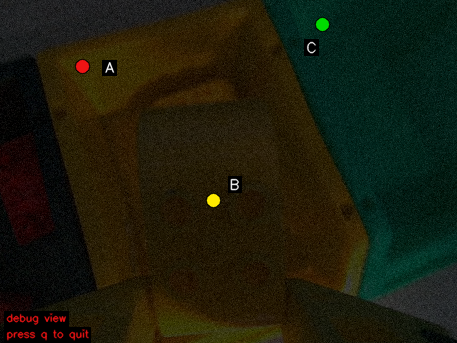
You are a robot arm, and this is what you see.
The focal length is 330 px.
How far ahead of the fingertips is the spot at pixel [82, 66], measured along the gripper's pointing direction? For the fingertips to be even with the spot at pixel [82, 66], the arm must advance 10.7 cm.
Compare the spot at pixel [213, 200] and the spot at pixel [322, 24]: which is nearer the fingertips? Between the spot at pixel [322, 24] and the spot at pixel [213, 200], the end-of-arm tool is nearest to the spot at pixel [213, 200].
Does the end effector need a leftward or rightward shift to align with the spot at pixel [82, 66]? To grasp the spot at pixel [82, 66], the jaws have to slide left.
